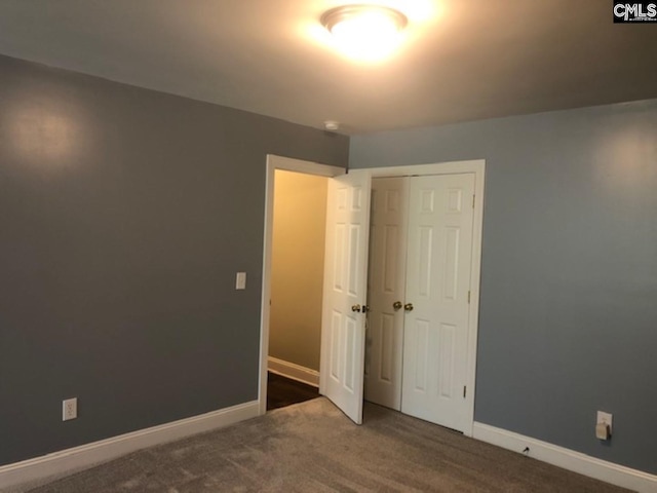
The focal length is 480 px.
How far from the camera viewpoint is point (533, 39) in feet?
6.77

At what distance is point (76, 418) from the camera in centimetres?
287

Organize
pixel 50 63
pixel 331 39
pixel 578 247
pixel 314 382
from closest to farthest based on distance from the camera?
1. pixel 331 39
2. pixel 50 63
3. pixel 578 247
4. pixel 314 382

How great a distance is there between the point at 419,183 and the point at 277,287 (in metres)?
2.03

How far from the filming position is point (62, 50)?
2.45 m

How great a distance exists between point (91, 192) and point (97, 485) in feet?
5.46

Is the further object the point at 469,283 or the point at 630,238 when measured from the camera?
the point at 469,283

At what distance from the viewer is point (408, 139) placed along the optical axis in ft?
13.1

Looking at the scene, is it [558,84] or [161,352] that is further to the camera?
[161,352]

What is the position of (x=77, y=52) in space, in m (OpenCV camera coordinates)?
(-1.29, -0.99, 2.47)

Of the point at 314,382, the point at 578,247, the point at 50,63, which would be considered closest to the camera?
the point at 50,63

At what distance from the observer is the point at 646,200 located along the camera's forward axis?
287 cm

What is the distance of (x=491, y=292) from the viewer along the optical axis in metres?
3.50

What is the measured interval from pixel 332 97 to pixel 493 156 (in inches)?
50.5

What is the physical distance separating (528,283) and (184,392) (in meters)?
2.51

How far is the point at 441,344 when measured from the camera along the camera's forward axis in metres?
3.78

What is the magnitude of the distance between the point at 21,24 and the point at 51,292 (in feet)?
4.59

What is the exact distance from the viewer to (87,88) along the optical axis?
9.25 feet

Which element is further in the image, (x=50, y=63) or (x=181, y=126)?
(x=181, y=126)

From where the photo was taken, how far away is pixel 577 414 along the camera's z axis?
3.11 meters

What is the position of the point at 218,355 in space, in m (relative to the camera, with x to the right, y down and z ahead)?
(-0.81, 0.80, 3.54)

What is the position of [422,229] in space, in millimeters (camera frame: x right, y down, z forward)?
(760, -137, 3893)

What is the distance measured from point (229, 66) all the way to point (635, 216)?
2.53 metres
